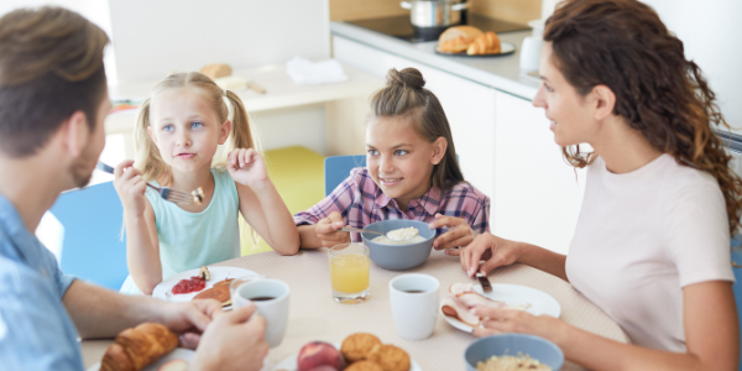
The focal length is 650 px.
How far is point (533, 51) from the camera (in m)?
2.188
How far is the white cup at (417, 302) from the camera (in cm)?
92.3
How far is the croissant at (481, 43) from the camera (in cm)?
244.3
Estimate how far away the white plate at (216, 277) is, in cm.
113.3
